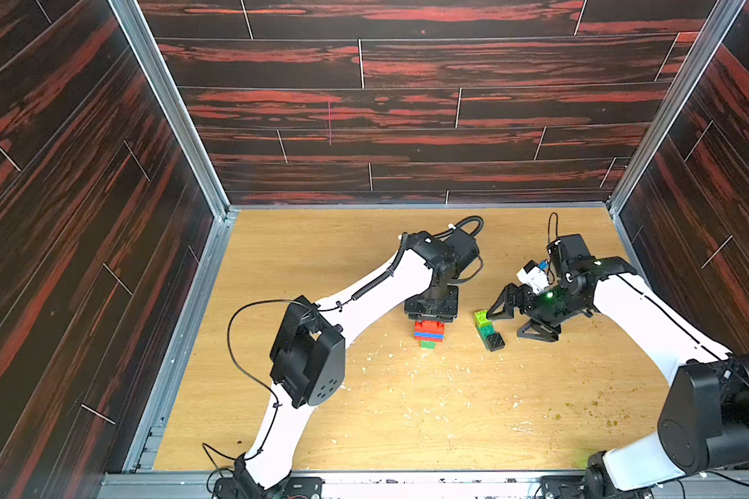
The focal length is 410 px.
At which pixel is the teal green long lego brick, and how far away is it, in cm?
(484, 331), 95.1 cm
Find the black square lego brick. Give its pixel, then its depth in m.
(495, 341), 0.913 m
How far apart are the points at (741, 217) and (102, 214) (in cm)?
121.2
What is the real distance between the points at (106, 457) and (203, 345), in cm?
26.5
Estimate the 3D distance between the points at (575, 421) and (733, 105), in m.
0.709
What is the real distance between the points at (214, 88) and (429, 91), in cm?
50.3
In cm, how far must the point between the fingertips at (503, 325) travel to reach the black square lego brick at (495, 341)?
8.8
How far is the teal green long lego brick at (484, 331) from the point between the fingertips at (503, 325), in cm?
11.7
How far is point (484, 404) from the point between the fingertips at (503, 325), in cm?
17.5
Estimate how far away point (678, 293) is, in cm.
98.7
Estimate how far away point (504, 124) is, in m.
1.028
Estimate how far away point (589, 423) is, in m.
0.836
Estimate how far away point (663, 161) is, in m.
1.053
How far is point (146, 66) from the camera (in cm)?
89.1
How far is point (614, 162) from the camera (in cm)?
114.1
